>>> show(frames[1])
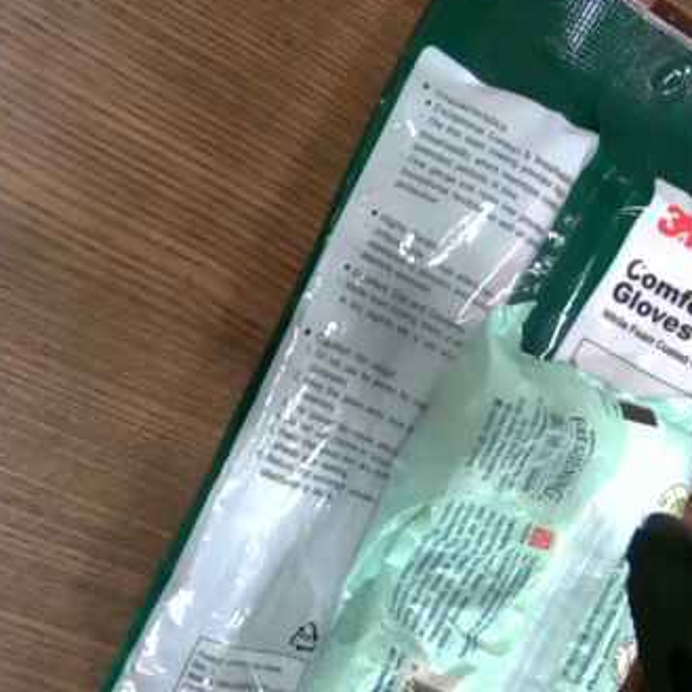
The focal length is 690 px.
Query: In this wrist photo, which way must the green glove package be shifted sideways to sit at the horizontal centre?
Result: Left
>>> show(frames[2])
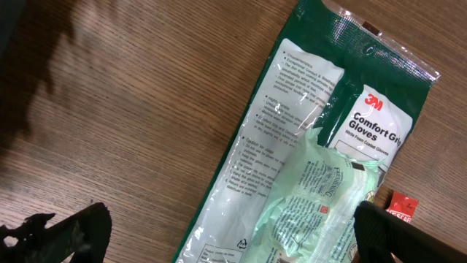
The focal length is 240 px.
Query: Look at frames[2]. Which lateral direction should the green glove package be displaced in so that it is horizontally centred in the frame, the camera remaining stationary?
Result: Left
